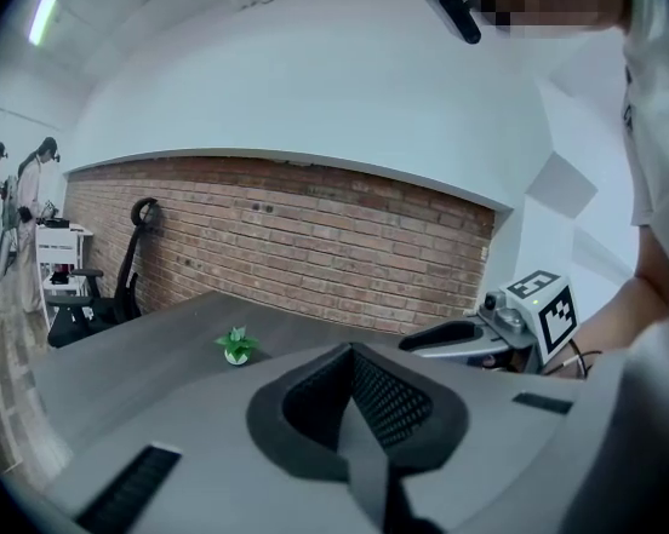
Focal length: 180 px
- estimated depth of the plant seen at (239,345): 16.0 inches.
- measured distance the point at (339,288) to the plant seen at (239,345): 19.0 inches.
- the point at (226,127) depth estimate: 24.9 inches.
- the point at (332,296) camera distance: 32.0 inches.
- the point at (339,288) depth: 31.7 inches.
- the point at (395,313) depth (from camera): 31.2 inches.
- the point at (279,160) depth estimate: 29.2 inches.
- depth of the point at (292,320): 30.1 inches.
